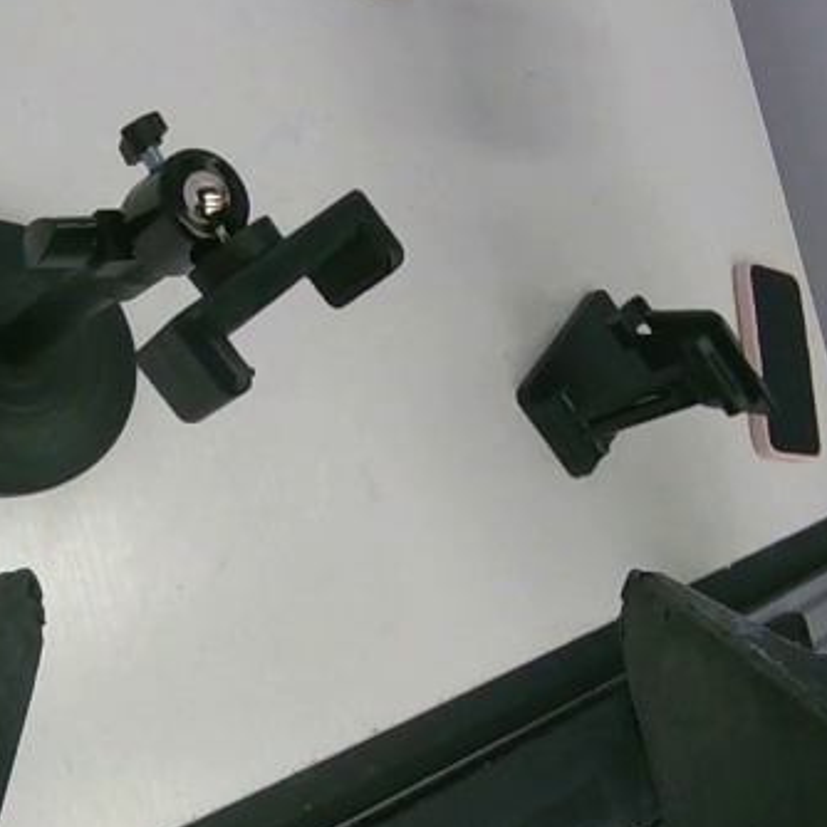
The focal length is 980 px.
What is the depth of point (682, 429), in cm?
65.7
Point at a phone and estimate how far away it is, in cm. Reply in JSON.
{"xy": [771, 315], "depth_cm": 73.1}
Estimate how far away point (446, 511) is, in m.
0.520
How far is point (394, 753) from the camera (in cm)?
47.8
